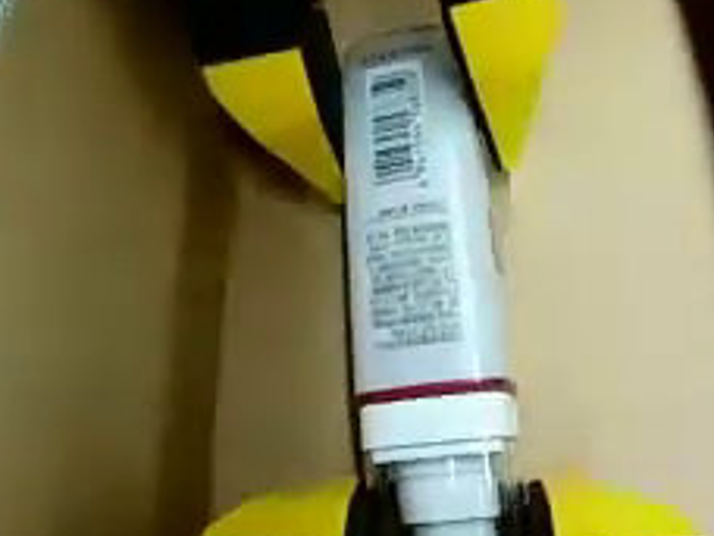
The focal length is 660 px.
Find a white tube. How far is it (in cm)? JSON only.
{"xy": [430, 374], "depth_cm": 11.7}
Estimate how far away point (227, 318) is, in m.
0.158
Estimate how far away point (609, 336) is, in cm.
13.7
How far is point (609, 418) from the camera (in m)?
0.129
